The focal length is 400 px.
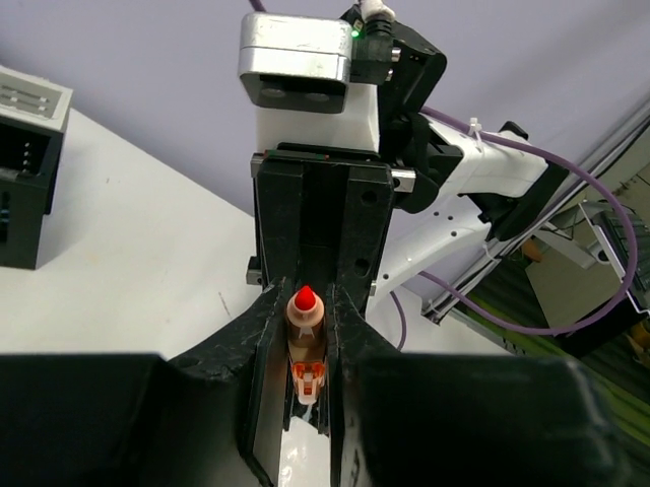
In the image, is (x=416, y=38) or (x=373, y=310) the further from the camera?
(x=373, y=310)

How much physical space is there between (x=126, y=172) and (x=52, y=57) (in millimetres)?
279

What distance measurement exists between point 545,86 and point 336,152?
0.55 metres

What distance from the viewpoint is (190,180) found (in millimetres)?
746

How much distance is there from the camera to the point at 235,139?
73.0 centimetres

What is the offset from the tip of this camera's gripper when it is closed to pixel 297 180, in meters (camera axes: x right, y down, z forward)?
(-0.006, -0.046, 0.028)

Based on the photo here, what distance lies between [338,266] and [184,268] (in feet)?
1.48

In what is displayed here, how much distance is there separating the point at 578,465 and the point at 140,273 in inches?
22.77

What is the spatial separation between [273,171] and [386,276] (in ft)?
1.09

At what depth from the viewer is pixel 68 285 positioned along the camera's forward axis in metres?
0.47

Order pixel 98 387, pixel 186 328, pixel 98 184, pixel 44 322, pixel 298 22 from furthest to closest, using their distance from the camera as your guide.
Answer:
pixel 98 184 → pixel 186 328 → pixel 44 322 → pixel 298 22 → pixel 98 387

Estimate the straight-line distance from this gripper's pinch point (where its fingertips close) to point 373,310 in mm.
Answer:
610

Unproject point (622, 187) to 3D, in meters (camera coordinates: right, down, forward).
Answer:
(2.405, -0.487, 3.192)

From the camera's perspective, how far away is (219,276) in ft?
2.01

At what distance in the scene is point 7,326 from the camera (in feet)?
1.34

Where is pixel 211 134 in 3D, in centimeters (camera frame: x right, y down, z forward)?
(-20.9, -20.8, 73.4)

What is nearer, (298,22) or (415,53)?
(298,22)

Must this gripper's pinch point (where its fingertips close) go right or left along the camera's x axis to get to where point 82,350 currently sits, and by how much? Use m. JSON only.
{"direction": "left", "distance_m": 0.258}

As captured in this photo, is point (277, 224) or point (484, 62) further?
point (484, 62)

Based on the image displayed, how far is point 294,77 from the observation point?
0.14 meters

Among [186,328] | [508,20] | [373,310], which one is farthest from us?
[373,310]

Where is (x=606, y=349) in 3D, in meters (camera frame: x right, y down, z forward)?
(2.488, 0.904, 3.482)

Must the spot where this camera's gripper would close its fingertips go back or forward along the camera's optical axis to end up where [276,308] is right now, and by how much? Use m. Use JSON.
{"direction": "back", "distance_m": 0.036}

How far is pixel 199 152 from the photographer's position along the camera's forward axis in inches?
29.88

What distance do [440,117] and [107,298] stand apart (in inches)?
17.09

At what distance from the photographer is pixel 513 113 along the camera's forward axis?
0.61 m

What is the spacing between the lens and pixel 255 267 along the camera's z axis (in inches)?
9.55
